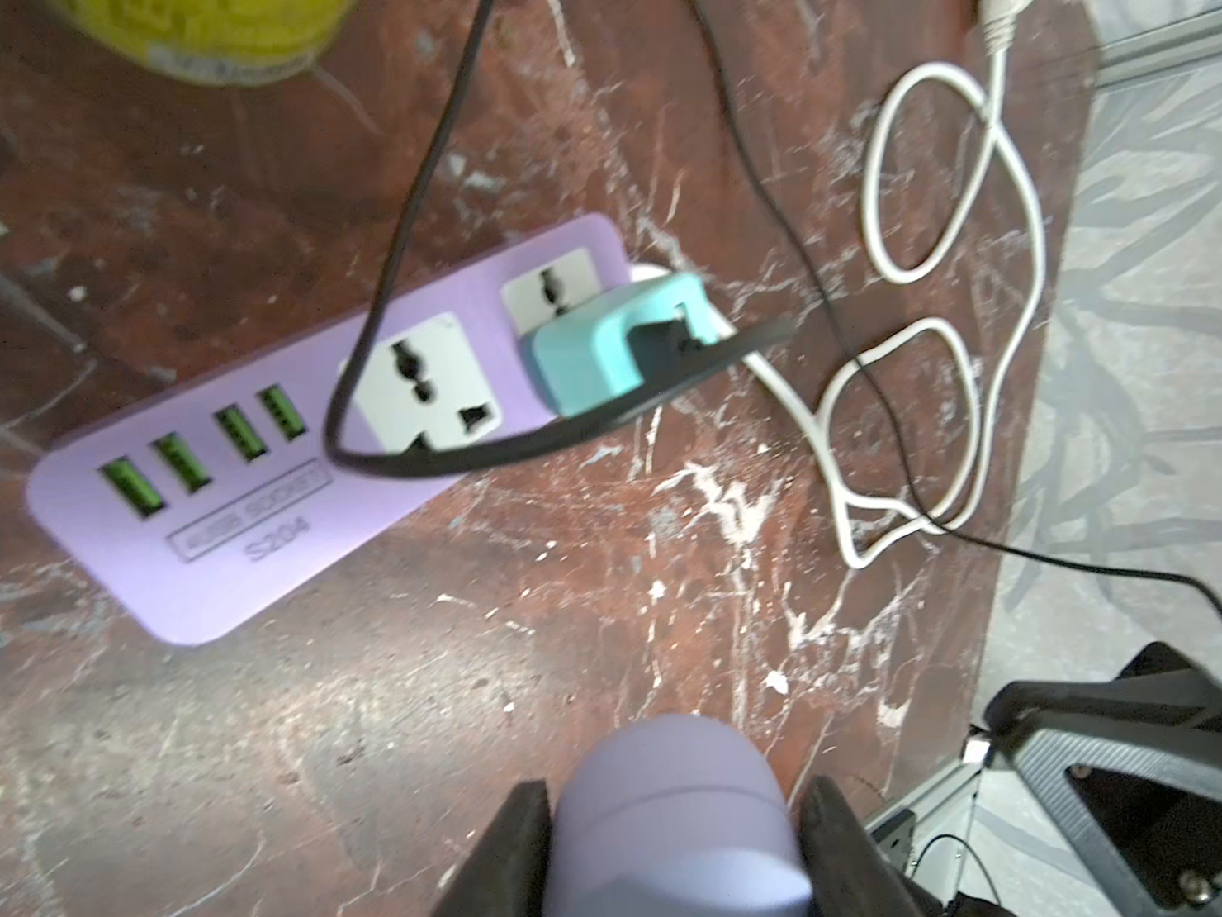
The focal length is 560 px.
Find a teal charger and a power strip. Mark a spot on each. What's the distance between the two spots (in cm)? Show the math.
Teal charger: at (588, 353), depth ~ 14.1 cm
Power strip: at (196, 501), depth ~ 12.6 cm
Difference across the image ~ 9.3 cm
Depth difference = 14.1 - 12.6 = 1.5 cm
Total distance = sqrt(difference across the image**2 + depth difference**2) = sqrt(9.3**2 + 1.5**2) = 9.4 cm
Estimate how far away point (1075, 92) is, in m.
0.538
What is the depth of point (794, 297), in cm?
30.3
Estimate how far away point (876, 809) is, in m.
0.503
